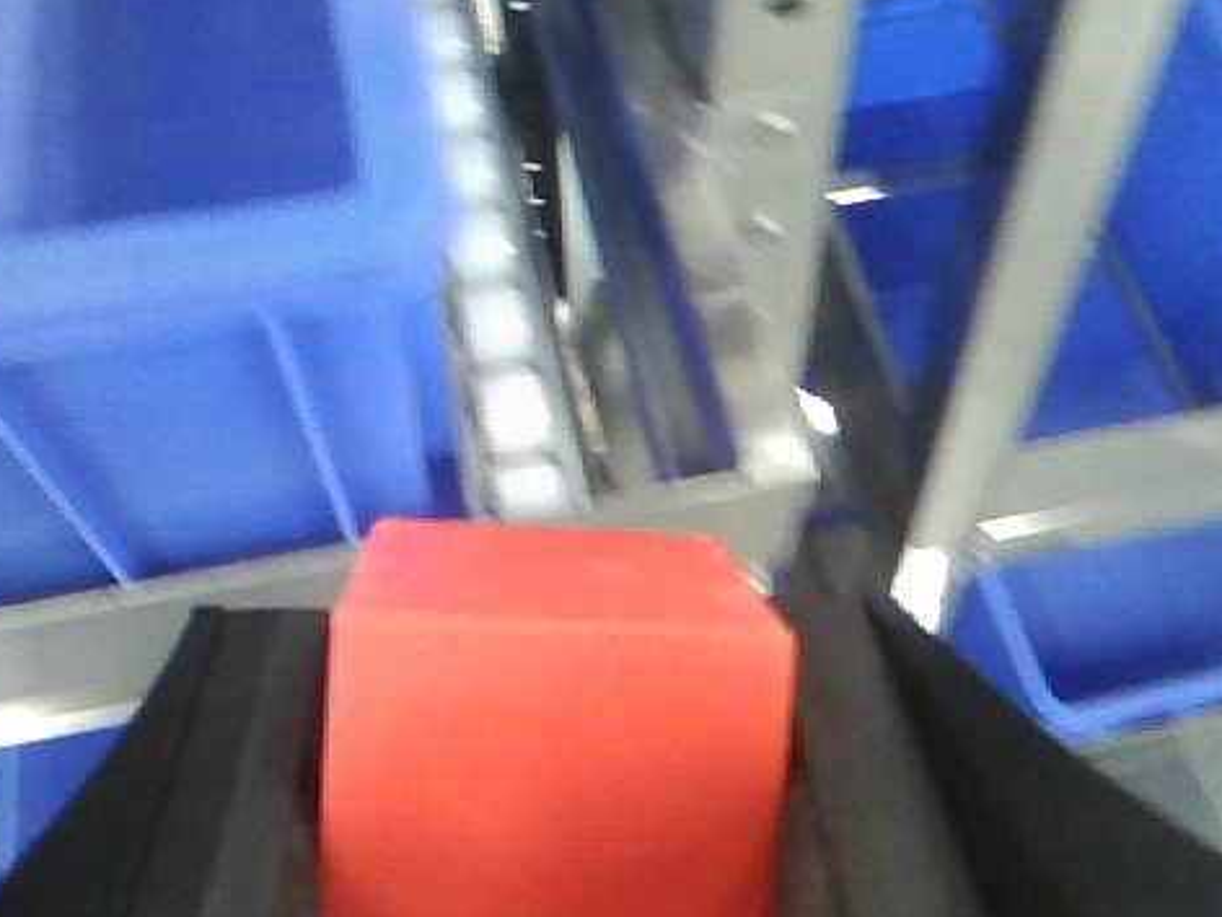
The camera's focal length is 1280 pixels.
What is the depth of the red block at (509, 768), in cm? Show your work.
Real size ≈ 3.3 cm
Opposite edges: (327, 762), (783, 779)
Apparent size = √((783 - 327)² + (779 - 762)²) = 456 px
Distance = focal length · real size / apparent size = 1280 · 3.3 / 456 = 9.3 cm
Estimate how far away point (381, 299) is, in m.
0.28
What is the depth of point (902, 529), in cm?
54.1
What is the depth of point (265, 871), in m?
0.08
